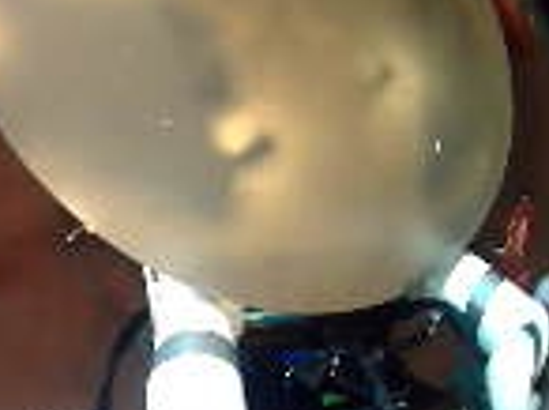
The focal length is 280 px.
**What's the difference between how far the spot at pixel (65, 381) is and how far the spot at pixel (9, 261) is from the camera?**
251 millimeters

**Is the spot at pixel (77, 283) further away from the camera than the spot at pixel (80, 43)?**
yes

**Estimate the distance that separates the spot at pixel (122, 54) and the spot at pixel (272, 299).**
317 millimeters

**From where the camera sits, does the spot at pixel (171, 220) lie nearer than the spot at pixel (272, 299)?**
yes

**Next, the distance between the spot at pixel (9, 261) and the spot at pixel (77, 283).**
359 millimeters

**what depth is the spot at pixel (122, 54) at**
234 millimeters

